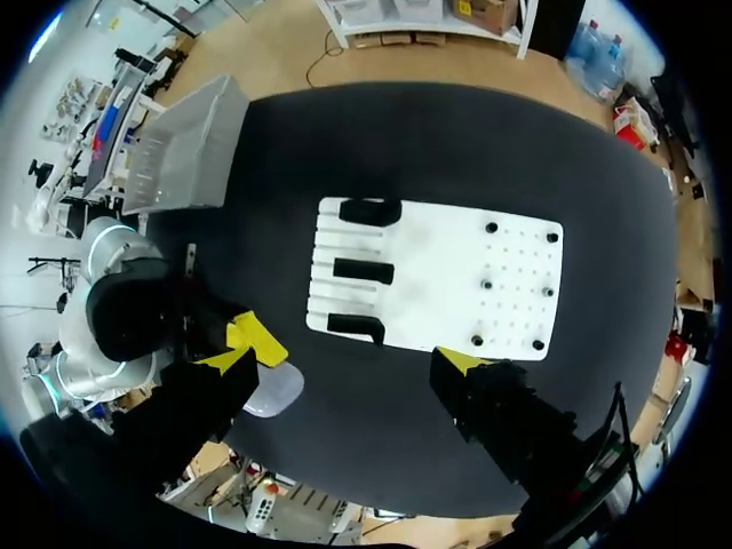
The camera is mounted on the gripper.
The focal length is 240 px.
**Question:** Does the camera see the surface at (488, 244) from a shorter distance than the closed lavender earbud case at (275, 392)?
**Answer:** No.

**Question:** From the camera's point of view, is the white board at (439, 276) more than 10 cm away?
**Answer:** Yes.

**Question:** Report the depth value at the grey box at (182, 144). Measure in centimeters.
**Answer:** 40.5 cm.

**Question:** How far is the white board at (439, 276) located from the grey box at (182, 144)? Measure in centimeters.
**Answer:** 58.8 cm.

**Question:** The dark table at (459, 137) — depth? Measure in centimeters.
**Answer:** 24.0 cm.

**Question:** Tell me how far it is between the dark table at (459, 137) and the surface at (424, 273). Measure in centimeters.
**Answer:** 17.1 cm.

**Question:** how much farther is the surface at (260, 80) compared to the surface at (376, 175)
Measure in centimeters.
**Answer:** 103.3 cm.

